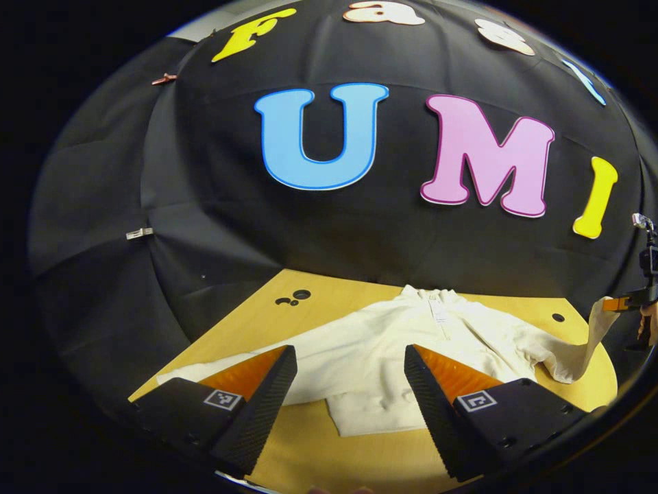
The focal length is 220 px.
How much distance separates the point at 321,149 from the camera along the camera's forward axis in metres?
0.486

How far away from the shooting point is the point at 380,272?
2.185ft

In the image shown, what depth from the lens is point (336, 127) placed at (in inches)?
17.60

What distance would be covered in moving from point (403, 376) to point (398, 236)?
39.1 cm

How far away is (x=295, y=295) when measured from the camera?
2.100 ft

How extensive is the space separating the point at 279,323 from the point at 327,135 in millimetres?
535

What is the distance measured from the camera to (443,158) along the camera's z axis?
15.92 inches

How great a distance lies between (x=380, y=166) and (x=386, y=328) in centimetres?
43.8

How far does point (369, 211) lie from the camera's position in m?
0.545

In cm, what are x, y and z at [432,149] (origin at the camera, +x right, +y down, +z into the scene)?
(22.3, -25.2, 40.6)

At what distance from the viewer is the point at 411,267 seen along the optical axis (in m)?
0.613

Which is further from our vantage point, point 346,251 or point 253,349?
point 346,251

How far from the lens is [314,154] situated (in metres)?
0.496

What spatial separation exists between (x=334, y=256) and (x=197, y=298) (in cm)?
56.2

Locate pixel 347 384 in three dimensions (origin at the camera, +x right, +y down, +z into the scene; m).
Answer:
(0.027, 0.283, 0.325)

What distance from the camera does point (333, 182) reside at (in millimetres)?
518

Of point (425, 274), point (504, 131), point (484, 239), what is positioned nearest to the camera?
point (504, 131)

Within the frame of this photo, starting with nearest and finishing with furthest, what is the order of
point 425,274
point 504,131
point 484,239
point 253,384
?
point 253,384
point 504,131
point 484,239
point 425,274

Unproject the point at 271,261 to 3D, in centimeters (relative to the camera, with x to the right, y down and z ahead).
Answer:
(-21.0, 5.7, 78.1)

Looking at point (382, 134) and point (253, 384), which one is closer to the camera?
point (253, 384)

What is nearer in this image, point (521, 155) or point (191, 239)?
point (521, 155)

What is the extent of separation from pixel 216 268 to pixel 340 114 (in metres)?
0.703

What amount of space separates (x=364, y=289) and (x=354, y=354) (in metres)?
0.291
